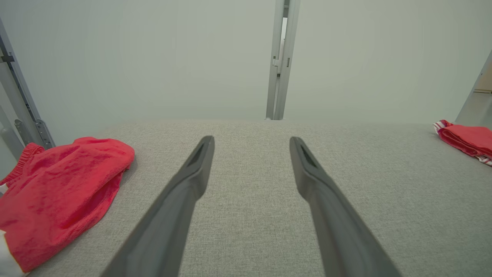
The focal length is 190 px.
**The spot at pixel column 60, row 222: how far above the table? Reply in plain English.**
The spot at pixel column 60, row 222 is 2.0 centimeters above the table.

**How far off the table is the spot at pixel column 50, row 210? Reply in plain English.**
Measured up from the table, the spot at pixel column 50, row 210 is at 3.2 centimeters.

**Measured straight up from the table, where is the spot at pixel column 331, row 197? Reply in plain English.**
The spot at pixel column 331, row 197 is 16.1 centimeters above the table.

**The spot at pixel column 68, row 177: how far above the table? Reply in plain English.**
Relative to the table, the height of the spot at pixel column 68, row 177 is 4.4 centimeters.

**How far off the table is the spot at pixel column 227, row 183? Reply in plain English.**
Relative to the table, the height of the spot at pixel column 227, row 183 is 0.0 centimeters.

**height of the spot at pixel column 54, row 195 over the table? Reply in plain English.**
Measured up from the table, the spot at pixel column 54, row 195 is at 3.7 centimeters.

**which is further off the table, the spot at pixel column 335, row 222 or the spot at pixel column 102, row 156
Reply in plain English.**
Of the spot at pixel column 335, row 222 and the spot at pixel column 102, row 156, the spot at pixel column 335, row 222 is higher.

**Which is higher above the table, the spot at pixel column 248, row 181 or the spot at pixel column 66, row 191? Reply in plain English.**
Of the spot at pixel column 248, row 181 and the spot at pixel column 66, row 191, the spot at pixel column 66, row 191 is higher.

